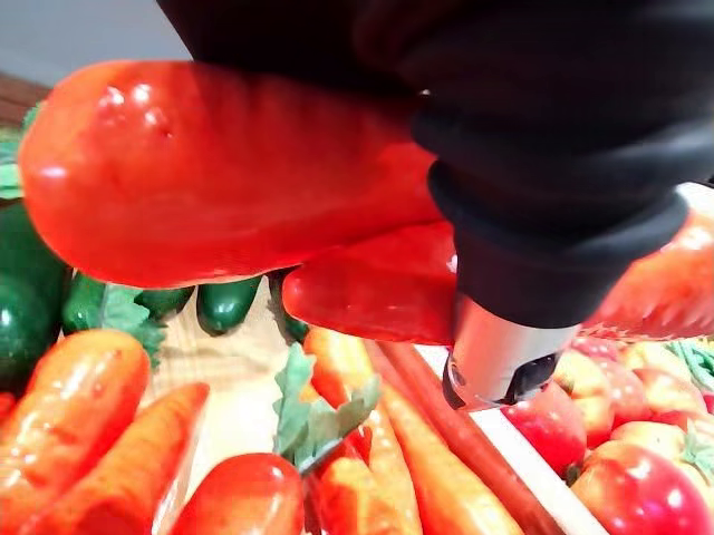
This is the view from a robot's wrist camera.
Query: Is there a fat orange-red carrot in this image?
Result: yep
Query: Guess how far point x=488, y=311 is from the lens. Measure in millimeters. Tell me briefly.
Result: Relative to the camera, point x=488, y=311 sits at a depth of 77 millimeters.
Query: Tell me the distance from the viewpoint to point x=296, y=110. Measure in millimeters. Tell me briefly.
Result: Measured from the camera, point x=296, y=110 is 71 millimeters away.
